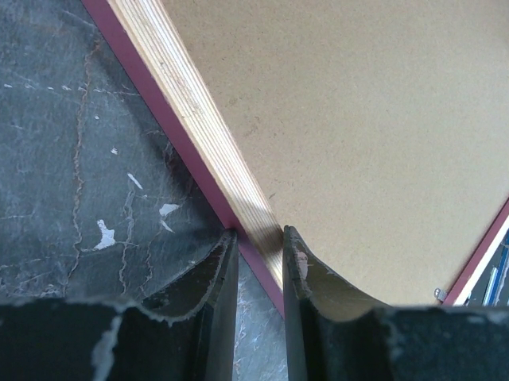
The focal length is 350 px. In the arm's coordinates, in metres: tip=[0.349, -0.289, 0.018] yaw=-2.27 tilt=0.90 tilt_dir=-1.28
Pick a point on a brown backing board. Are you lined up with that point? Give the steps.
Brown backing board: pixel (364, 94)
Going straight down, the gripper lands at: (259, 234)
Offset right in the picture ≈ 0.077 m
Offset up in the picture ≈ 0.064 m
Picture right, in the arm's axes = (cos(yaw), sin(yaw)) = (cos(-2.27), sin(-2.27)) = (-0.644, -0.765)
Picture up, in the arm's axes = (-sin(yaw), cos(yaw)) = (0.765, -0.644)
Move = offset right × picture right + offset up × picture up = 0.077 × (-0.644, -0.765) + 0.064 × (0.765, -0.644) = (-0.001, -0.100) m
New position = tip + move = (0.349, -0.289) + (-0.001, -0.100) = (0.348, -0.389) m
Distance to move = √((-0.001)² + (-0.100)²) = 0.100 m
Lined up (within 0.02 m)? 0.100 ≥ 0.02, so no
